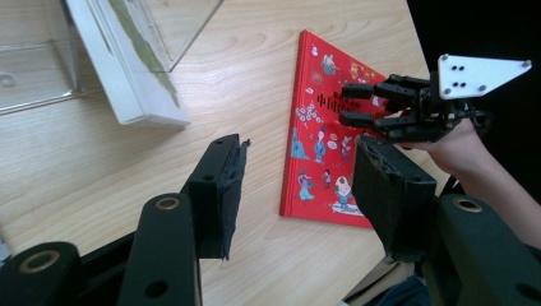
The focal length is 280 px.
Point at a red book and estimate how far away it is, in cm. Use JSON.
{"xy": [318, 199], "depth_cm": 34.3}
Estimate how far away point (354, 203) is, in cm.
37.7
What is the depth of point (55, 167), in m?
0.214
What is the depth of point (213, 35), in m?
0.306
